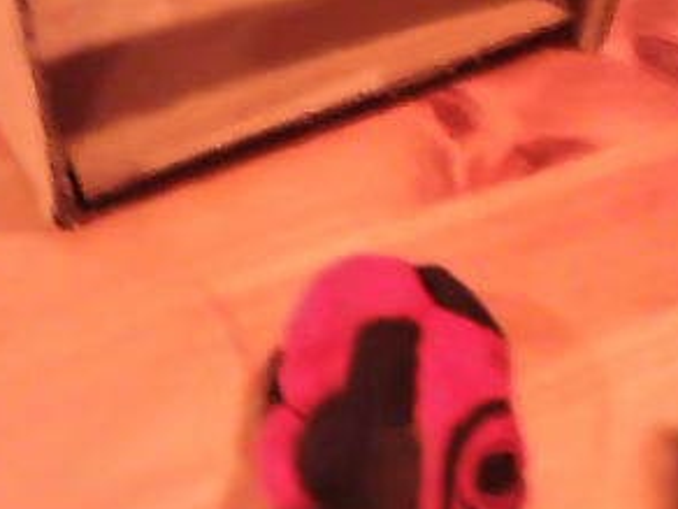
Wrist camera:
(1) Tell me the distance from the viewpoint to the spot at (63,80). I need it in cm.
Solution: about 24.3 centimetres
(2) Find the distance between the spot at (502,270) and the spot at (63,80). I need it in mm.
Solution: about 107 millimetres
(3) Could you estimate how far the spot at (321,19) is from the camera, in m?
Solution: about 0.260 metres
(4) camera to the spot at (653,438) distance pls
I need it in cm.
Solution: about 22.2 centimetres
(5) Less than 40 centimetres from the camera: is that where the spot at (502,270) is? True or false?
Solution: true
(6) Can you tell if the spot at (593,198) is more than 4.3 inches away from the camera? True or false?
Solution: true
